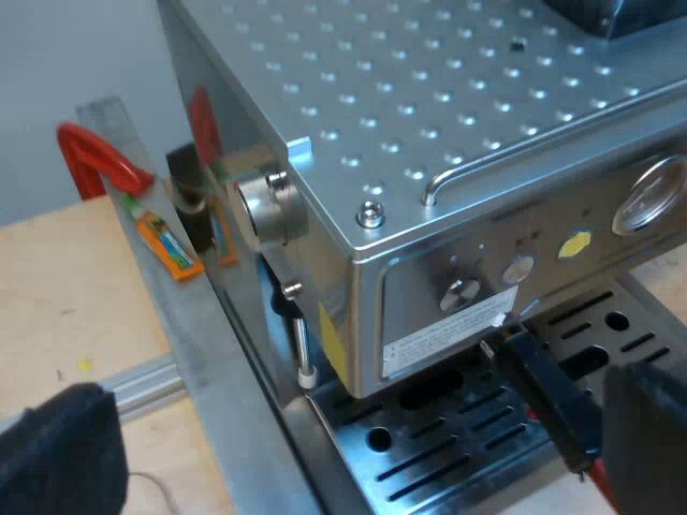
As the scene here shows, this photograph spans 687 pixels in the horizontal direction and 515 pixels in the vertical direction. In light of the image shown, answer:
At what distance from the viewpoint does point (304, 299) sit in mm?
314

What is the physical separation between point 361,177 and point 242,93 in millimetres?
75

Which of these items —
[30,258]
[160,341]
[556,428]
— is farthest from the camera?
[30,258]

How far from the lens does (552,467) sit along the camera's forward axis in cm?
46.3

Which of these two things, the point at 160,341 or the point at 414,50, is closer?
the point at 414,50

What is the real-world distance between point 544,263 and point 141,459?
37.3cm

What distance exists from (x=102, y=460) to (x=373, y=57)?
0.22 metres

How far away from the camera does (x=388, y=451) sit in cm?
46.0

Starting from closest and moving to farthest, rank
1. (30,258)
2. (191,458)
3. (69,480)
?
(69,480) → (191,458) → (30,258)

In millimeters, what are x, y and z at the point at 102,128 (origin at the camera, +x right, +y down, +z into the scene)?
(-272, -159, 714)

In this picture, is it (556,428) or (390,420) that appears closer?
(556,428)

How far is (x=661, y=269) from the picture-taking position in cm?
63.1

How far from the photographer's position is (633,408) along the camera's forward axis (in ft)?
0.36

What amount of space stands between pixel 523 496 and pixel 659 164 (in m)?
0.28

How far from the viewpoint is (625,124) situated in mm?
262

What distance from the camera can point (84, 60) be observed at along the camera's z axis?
777mm

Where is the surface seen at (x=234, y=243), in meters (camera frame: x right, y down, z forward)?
(-0.078, -0.020, 0.432)

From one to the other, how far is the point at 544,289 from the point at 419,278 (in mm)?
88

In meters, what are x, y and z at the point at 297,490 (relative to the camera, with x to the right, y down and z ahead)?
(-0.037, 0.149, 0.448)

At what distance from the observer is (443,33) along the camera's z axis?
293mm

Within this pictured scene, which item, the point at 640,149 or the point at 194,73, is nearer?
the point at 640,149

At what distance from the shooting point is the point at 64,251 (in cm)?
65.9

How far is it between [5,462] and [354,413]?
1.324 feet
